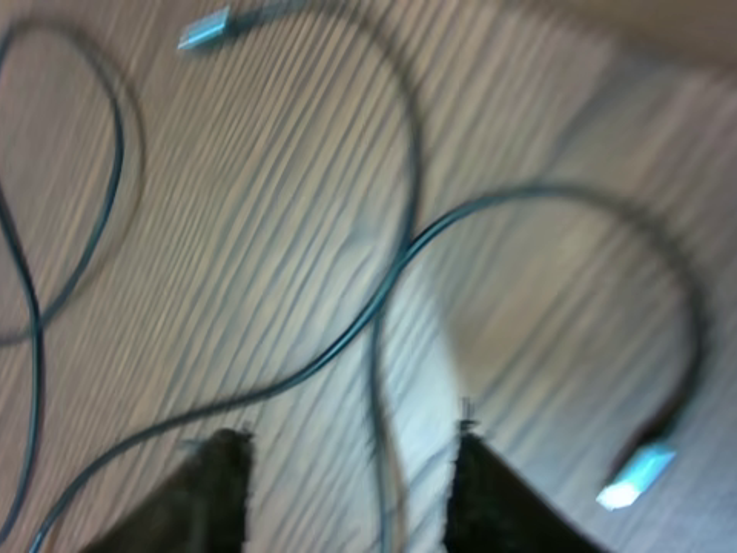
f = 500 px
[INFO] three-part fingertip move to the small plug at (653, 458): Right: 112 millimeters; down: 70 millimeters; forward: 71 millimeters.
